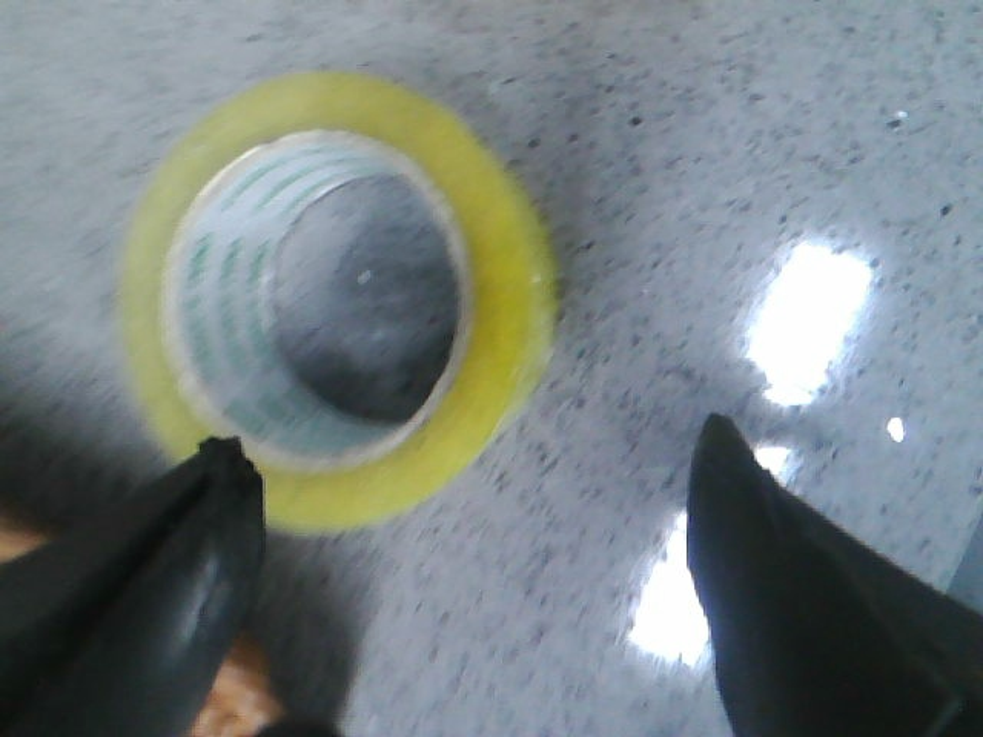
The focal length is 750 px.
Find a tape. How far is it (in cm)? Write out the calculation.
Position in the image: (298, 137)
Endpoints: (172, 454), (481, 145)
Size in pixels = √((481 − 172)² + (454 − 145)²) = 437 px
True size ≈ 11.3 cm
Distance = focal length × true size ÷ size in pixels = 750 × 11.3 ÷ 437 = 19.4 cm
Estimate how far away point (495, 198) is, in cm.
17.7
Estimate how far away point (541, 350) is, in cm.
20.8
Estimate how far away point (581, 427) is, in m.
0.222
